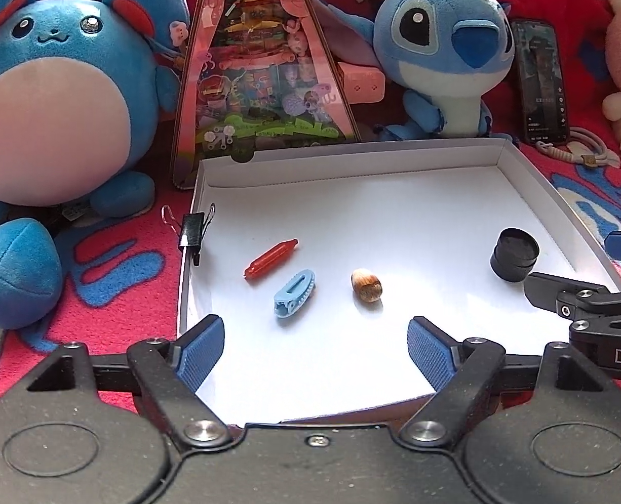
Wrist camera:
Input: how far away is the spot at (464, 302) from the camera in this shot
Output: The camera sees the spot at (464, 302) at a depth of 24.3 cm.
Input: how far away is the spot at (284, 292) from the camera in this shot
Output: The camera sees the spot at (284, 292) at a depth of 23.5 cm.
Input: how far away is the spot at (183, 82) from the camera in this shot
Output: The camera sees the spot at (183, 82) at a depth of 26.4 cm.
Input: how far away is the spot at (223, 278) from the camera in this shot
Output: The camera sees the spot at (223, 278) at a depth of 25.6 cm.
